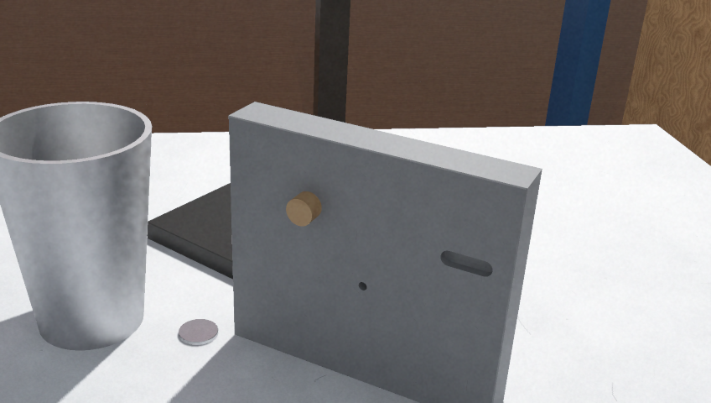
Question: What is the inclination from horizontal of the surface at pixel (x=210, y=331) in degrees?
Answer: 1

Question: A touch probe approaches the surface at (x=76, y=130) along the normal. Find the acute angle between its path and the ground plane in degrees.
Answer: 6

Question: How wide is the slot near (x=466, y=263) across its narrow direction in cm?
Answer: 0.7

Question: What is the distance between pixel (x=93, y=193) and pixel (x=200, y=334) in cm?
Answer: 9.6

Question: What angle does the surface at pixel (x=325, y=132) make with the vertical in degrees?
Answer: 90

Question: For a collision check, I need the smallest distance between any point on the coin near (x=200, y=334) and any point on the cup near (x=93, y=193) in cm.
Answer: 2.1

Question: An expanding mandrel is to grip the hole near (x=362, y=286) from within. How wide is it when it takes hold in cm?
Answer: 0.4

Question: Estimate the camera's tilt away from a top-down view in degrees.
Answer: 63

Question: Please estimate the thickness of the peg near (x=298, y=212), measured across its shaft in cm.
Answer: 1.3

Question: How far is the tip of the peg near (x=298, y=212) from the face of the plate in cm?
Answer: 0.9

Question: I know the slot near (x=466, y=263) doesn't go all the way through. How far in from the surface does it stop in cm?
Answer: 0.4

